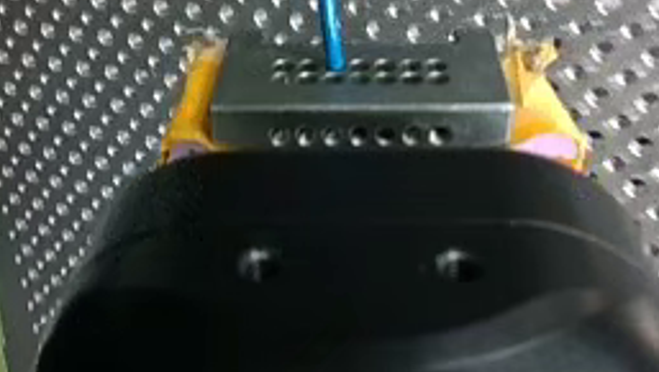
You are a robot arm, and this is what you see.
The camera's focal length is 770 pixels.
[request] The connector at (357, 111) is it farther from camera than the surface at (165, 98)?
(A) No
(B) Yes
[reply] (A)
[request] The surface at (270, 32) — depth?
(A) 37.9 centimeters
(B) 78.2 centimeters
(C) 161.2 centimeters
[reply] (A)
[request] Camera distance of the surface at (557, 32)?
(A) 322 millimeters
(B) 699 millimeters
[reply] (A)
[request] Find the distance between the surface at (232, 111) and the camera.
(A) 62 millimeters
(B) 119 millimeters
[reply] (B)
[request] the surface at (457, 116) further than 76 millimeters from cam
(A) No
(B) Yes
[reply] (B)
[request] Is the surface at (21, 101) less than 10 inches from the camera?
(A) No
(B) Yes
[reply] (A)
